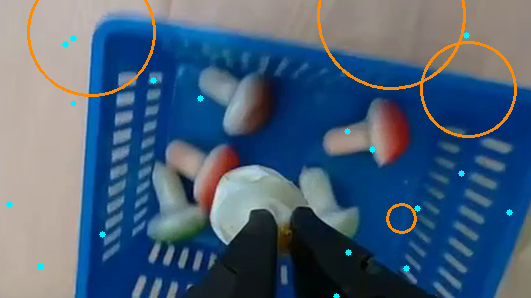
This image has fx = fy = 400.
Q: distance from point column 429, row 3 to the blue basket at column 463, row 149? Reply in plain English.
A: I'd say 6.6 centimeters.
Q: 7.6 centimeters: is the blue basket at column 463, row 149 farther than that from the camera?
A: Yes
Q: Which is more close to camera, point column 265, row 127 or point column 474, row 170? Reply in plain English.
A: I'd say point column 474, row 170.
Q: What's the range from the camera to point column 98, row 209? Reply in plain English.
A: It's roughly 14.0 centimeters from the lens.
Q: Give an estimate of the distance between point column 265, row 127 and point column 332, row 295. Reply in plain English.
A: Looks like 12.4 centimeters.
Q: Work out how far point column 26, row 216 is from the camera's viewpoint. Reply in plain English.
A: Close to 19.4 centimeters.
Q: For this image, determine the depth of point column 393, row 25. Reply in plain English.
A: Approximately 18.2 centimeters.
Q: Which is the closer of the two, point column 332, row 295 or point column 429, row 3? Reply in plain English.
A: Point column 332, row 295, it seems.
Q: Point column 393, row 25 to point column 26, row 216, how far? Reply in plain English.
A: ~19.8 centimeters
